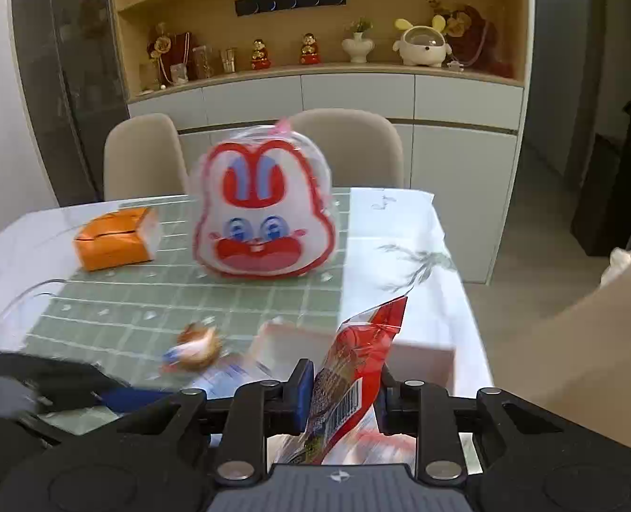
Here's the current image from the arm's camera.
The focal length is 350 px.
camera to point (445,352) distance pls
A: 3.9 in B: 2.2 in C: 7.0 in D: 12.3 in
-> D: 12.3 in
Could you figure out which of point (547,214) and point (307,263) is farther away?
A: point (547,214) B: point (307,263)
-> A: point (547,214)
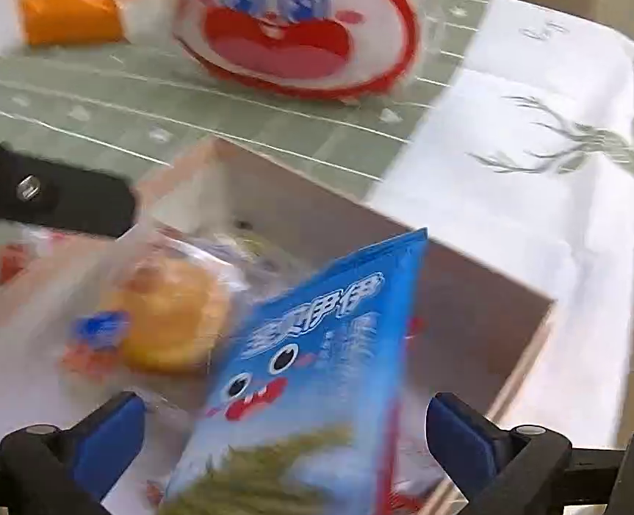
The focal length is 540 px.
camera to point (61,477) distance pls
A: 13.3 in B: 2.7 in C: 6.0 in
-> B: 2.7 in
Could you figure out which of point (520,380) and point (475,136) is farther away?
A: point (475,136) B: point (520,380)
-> A: point (475,136)
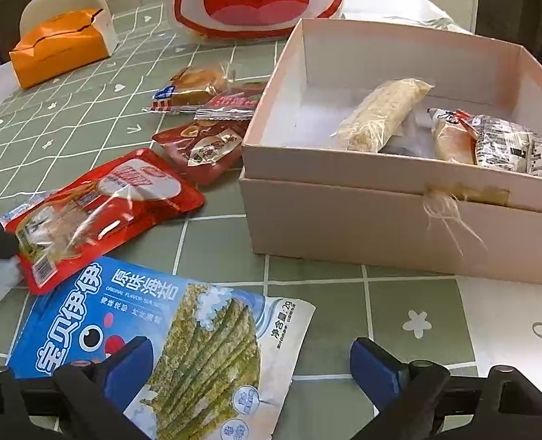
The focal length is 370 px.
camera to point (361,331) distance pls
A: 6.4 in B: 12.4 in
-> A: 6.4 in
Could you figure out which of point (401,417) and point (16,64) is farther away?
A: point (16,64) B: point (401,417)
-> A: point (16,64)
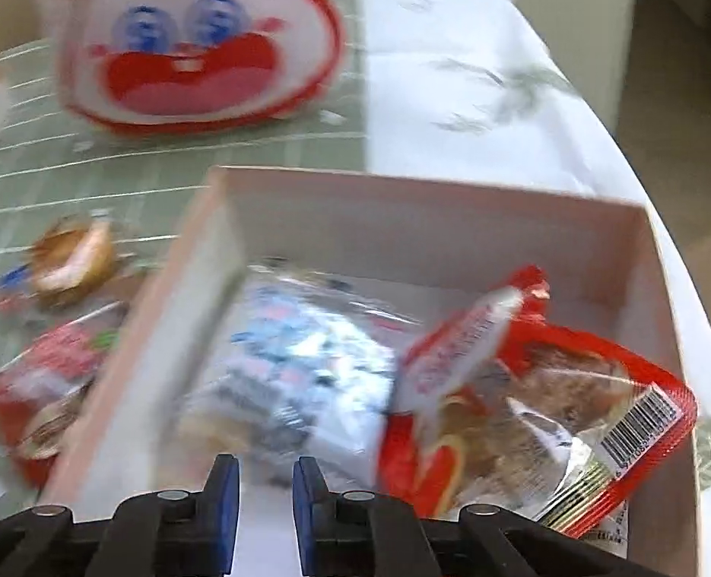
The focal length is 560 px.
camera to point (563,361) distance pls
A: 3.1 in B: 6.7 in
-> B: 6.7 in
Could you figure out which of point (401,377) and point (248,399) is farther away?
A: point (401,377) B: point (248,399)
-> A: point (401,377)
